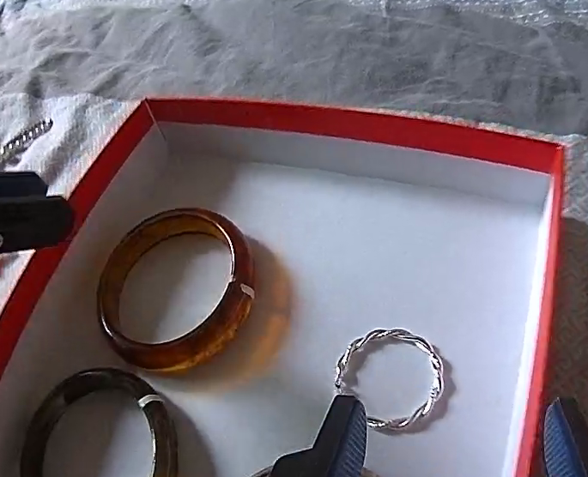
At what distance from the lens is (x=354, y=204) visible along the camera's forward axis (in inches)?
9.29

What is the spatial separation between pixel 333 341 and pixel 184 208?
9.6cm

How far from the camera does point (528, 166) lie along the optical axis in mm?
199

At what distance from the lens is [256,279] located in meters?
0.225

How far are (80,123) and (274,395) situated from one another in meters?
0.239

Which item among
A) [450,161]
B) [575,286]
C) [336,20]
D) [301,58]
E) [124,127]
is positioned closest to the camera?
[575,286]

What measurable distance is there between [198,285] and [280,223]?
46 millimetres

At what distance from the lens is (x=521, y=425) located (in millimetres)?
155

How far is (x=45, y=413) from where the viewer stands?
7.99 inches

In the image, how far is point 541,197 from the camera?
0.670 feet

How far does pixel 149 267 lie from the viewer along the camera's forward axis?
0.793ft

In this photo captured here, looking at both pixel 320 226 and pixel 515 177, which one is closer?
pixel 515 177

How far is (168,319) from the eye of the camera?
222mm

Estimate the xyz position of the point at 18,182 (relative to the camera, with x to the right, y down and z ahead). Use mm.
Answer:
(-115, -24, 195)

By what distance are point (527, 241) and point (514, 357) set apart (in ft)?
0.174

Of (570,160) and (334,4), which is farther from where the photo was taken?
(334,4)

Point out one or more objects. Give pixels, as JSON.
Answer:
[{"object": "dark brown bangle", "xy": [40, 437]}, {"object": "twisted silver ring", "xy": [438, 377]}]

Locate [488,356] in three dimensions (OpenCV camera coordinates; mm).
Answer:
(70, 43, 180)
